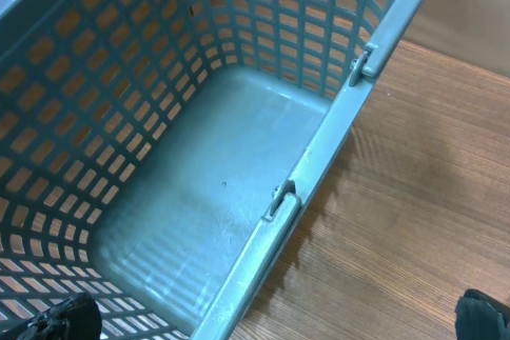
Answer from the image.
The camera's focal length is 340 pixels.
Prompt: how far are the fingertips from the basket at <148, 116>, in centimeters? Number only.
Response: 40.5

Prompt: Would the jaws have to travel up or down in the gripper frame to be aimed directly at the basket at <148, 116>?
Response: down

